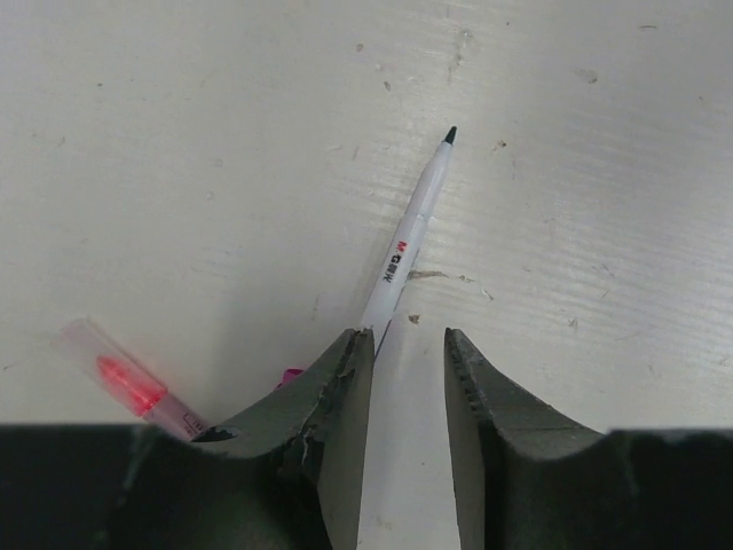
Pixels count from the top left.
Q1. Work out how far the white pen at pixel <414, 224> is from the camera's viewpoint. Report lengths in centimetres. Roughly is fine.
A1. 18

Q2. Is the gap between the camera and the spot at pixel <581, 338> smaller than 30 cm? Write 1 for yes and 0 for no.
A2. 1

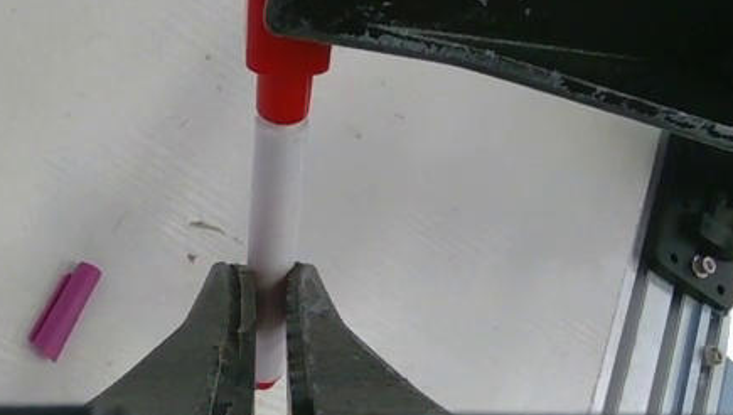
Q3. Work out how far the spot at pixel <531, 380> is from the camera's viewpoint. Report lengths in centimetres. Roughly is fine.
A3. 40

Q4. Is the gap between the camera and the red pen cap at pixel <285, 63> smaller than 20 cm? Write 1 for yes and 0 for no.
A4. 1

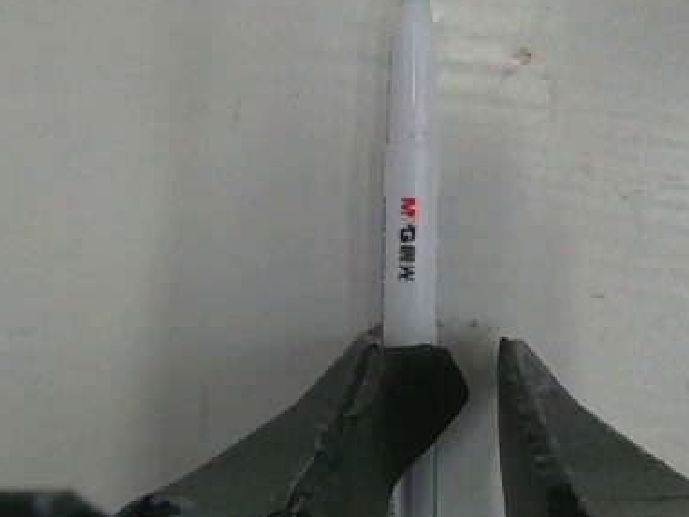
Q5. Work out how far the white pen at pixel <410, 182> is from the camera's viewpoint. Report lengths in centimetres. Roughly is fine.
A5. 14

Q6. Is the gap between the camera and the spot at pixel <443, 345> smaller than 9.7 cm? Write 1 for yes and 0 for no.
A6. 0

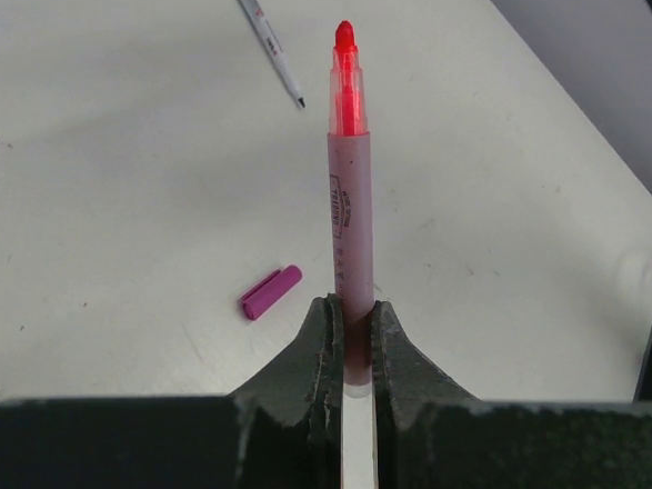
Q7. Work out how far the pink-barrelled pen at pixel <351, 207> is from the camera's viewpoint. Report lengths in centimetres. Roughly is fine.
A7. 12

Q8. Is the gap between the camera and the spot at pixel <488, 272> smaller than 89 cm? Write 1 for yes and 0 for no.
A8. 1

